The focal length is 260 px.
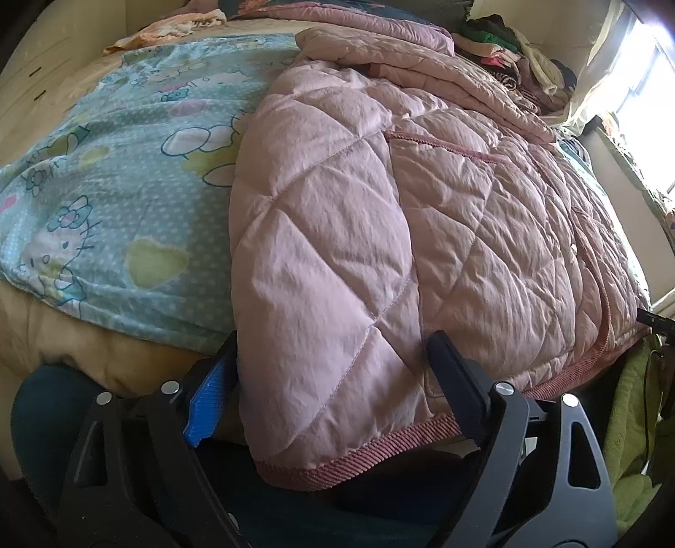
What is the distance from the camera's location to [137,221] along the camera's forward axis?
114mm

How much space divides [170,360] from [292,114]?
15.2 centimetres

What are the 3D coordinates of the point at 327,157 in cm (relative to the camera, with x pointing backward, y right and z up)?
(-12.3, -0.5, 5.6)

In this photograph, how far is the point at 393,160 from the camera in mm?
142

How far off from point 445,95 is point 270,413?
0.376 m

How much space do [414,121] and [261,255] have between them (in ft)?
0.550

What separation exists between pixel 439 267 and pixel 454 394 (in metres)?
0.060

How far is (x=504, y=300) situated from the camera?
0.114 meters

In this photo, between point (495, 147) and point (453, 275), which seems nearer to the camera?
point (453, 275)

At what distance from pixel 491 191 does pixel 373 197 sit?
0.294ft

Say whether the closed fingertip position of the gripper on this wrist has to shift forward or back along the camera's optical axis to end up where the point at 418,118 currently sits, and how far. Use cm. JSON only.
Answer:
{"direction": "forward", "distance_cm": 5.2}

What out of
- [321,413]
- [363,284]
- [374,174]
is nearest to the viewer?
[321,413]

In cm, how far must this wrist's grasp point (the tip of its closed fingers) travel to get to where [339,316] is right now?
4.3

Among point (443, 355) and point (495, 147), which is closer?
point (443, 355)

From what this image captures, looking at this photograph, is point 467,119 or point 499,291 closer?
point 499,291

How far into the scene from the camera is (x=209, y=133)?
0.509ft

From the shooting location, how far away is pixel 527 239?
135 mm

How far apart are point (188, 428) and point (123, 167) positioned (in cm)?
17.5

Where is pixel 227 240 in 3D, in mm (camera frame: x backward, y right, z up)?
(-121, -54, 14)

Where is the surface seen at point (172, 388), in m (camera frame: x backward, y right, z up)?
(-0.066, -0.054, -0.039)

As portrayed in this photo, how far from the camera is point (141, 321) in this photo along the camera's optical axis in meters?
0.094

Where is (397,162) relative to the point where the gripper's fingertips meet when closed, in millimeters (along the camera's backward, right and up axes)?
(-11, 36, 97)

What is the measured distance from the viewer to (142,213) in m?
0.116

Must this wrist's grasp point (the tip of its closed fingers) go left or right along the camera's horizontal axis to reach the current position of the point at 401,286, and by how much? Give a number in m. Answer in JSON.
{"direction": "right", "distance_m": 0.027}

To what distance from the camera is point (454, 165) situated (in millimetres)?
147

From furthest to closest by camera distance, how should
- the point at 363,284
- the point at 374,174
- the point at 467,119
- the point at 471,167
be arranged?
the point at 467,119
the point at 471,167
the point at 374,174
the point at 363,284

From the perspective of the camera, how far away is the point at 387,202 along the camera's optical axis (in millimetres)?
121
